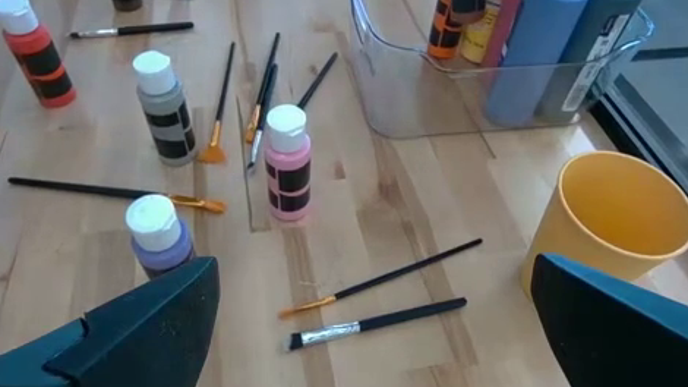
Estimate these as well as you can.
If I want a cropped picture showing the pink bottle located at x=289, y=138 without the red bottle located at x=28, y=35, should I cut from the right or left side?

left

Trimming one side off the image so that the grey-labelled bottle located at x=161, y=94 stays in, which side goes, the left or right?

right

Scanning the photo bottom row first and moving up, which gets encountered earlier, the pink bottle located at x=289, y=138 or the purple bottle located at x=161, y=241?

the purple bottle

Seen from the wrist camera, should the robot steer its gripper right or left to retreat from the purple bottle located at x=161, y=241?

right

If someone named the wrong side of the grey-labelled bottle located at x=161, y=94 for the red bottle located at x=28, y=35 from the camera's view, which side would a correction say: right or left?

left

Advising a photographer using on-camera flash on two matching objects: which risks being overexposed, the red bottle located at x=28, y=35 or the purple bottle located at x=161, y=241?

the purple bottle

